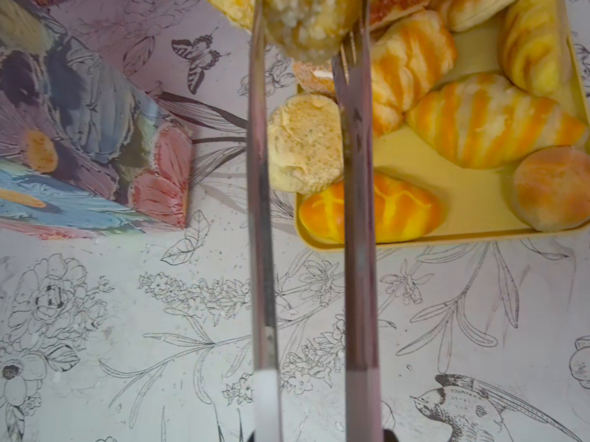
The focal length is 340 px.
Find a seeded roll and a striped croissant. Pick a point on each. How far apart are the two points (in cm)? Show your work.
Seeded roll: at (304, 143), depth ≈ 30.5 cm
Striped croissant: at (495, 119), depth ≈ 28.0 cm
Gap in the image plane ≈ 15.8 cm
Depth gap = 30.5 - 28.0 = 2.5 cm
Straight-line distance = sqrt(gap in the image plane^2 + depth gap^2) = sqrt(15.8^2 + 2.5^2) = 16.0 cm
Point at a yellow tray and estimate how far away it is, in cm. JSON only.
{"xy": [453, 238], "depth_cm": 30.2}
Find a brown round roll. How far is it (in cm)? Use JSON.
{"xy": [559, 188], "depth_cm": 26.3}
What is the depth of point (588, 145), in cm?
29.3
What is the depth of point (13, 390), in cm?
38.1
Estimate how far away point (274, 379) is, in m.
0.07
